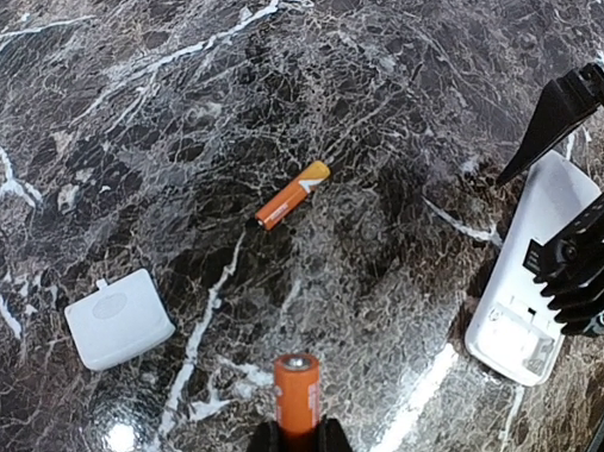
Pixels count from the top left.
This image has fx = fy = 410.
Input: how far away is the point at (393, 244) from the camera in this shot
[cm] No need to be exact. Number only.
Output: 20
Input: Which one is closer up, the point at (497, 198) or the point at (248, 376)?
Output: point at (248, 376)
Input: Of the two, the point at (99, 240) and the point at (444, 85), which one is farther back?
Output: point at (444, 85)
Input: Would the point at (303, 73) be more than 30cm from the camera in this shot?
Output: No.
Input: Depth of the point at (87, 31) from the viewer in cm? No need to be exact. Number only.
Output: 22
